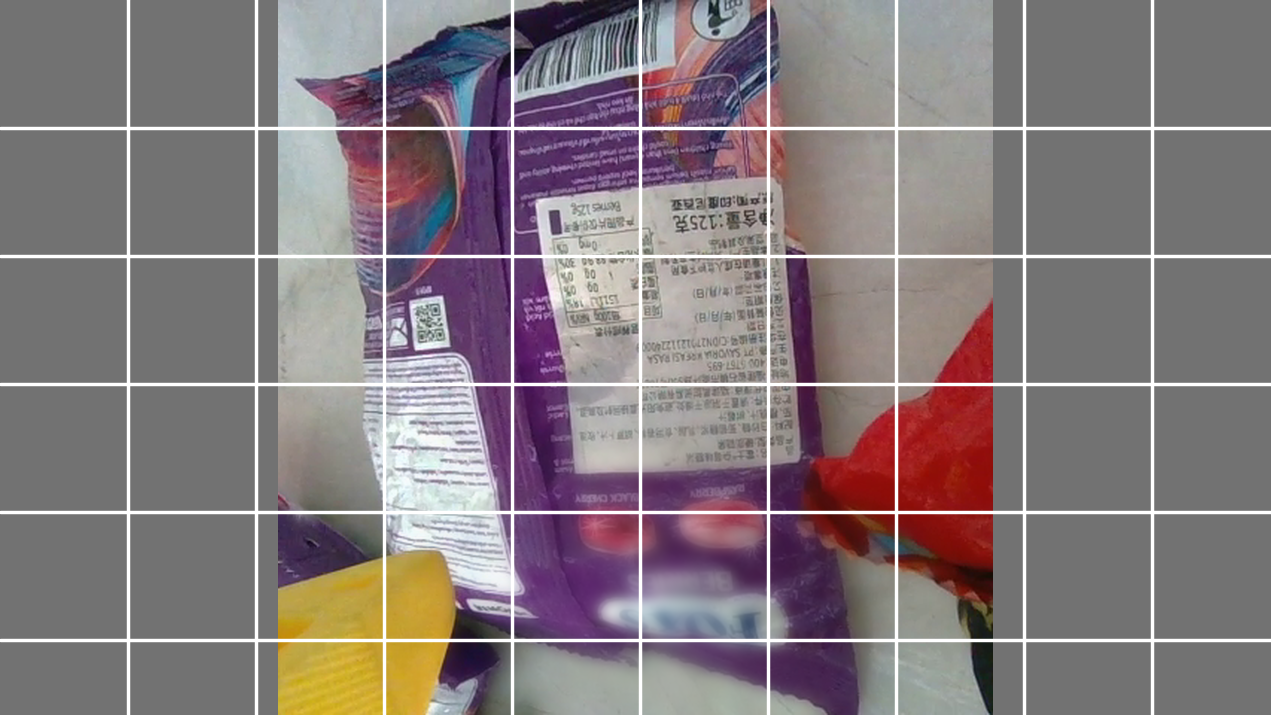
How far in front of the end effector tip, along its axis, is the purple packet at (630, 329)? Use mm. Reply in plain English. Estimated 45 mm.
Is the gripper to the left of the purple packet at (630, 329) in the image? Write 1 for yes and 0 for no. 0
